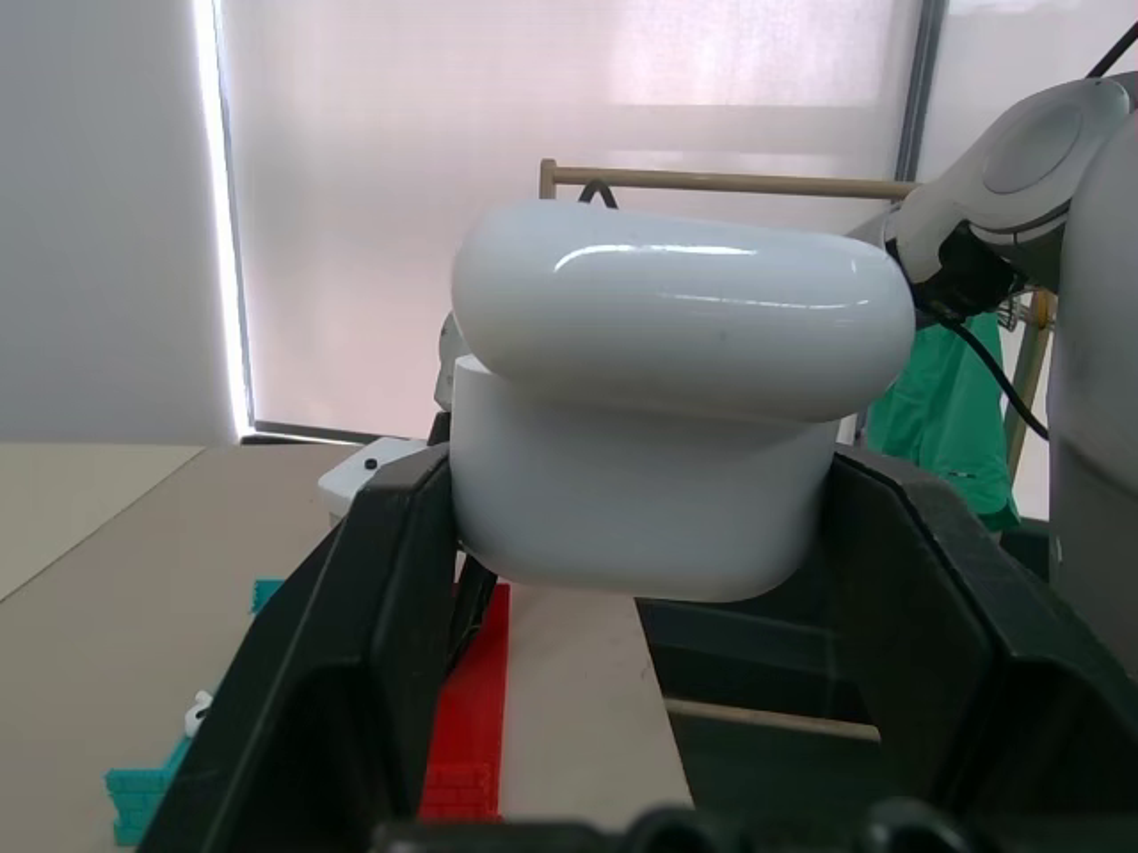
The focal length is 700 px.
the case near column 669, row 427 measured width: 4.8 cm
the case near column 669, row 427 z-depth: 8.5 cm
